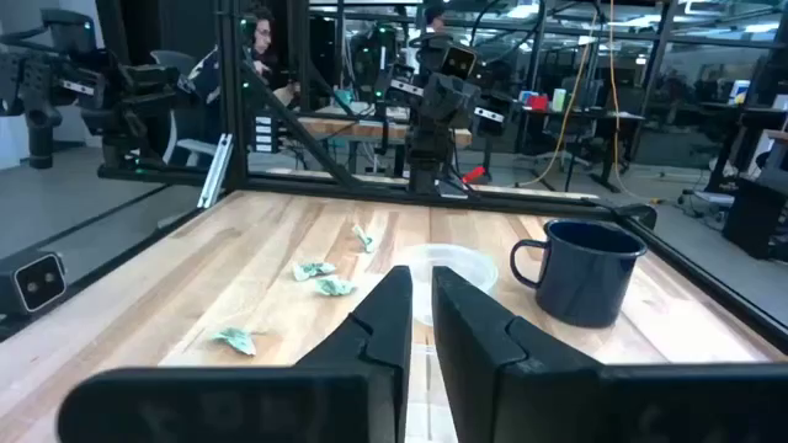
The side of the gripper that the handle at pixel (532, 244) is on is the right.
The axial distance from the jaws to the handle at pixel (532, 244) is 32.1 cm.
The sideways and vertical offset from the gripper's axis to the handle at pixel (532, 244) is 14.8 cm to the right and 12.8 cm down.
